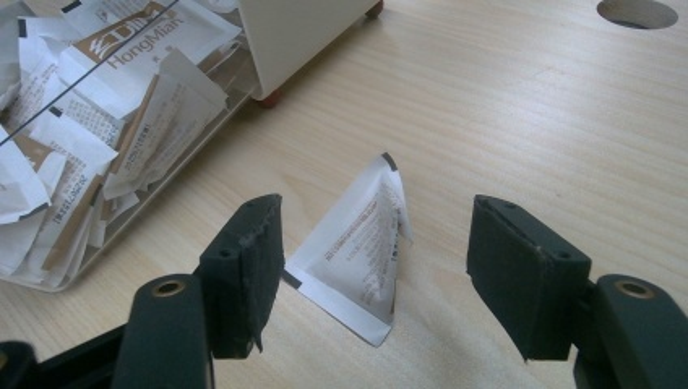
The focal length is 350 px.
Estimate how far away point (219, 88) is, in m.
0.164
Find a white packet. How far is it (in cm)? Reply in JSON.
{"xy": [339, 268], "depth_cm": 14.1}
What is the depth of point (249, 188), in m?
0.175
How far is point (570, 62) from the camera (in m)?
0.220
